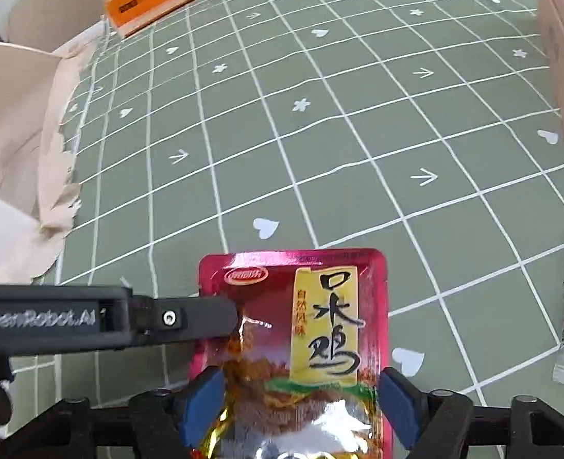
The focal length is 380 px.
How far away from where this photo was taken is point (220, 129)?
291 mm

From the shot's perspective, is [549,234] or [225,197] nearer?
[549,234]

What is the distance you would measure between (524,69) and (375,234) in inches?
8.21

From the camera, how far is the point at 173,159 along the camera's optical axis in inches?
11.32

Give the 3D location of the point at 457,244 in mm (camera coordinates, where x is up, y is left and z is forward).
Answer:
(-6, -94, 192)

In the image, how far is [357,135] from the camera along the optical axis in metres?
0.251

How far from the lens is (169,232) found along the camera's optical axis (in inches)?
9.77

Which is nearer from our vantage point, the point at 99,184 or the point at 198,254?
the point at 198,254

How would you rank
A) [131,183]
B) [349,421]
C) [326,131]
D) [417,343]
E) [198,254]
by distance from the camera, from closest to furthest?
[349,421] → [417,343] → [198,254] → [326,131] → [131,183]

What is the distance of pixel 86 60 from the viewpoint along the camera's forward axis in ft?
1.586

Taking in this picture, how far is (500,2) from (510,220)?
0.987 feet

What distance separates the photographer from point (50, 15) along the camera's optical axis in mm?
971

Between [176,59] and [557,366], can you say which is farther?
[176,59]

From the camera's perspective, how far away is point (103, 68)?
43.9 centimetres

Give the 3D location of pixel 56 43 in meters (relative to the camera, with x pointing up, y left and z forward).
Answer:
(0.664, 0.763, 1.042)

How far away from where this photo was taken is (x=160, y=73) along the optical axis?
0.375 metres

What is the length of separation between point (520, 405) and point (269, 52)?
344 millimetres

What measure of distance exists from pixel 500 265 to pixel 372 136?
118 mm

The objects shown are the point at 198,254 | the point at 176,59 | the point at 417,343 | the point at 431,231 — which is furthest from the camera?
the point at 176,59

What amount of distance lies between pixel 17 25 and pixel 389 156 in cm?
139.0

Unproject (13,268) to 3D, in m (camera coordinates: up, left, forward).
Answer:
(-0.025, 0.234, 0.275)

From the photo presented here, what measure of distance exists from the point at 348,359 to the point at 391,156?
13.4cm

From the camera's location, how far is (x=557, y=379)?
0.141 meters
